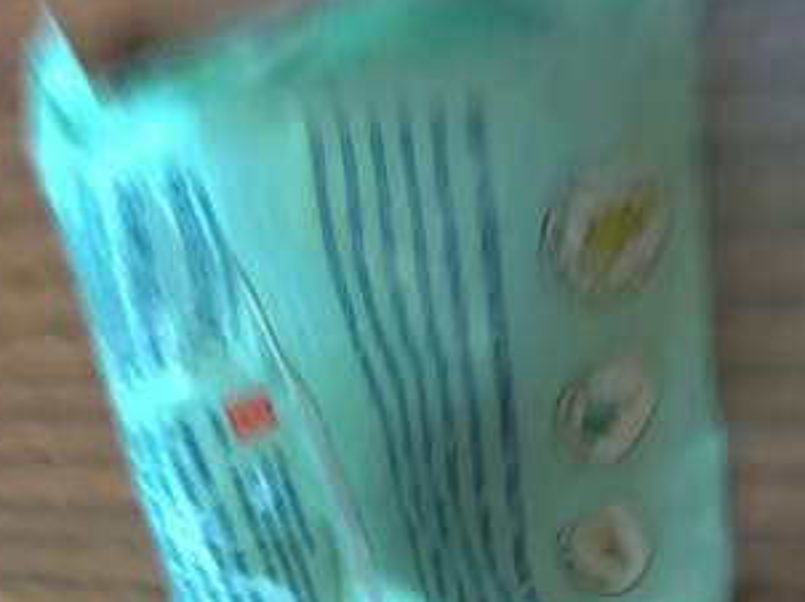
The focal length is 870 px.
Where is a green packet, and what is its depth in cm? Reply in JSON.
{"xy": [377, 203], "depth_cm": 11.0}
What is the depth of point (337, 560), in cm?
12.9
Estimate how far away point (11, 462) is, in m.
0.142
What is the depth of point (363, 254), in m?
0.113
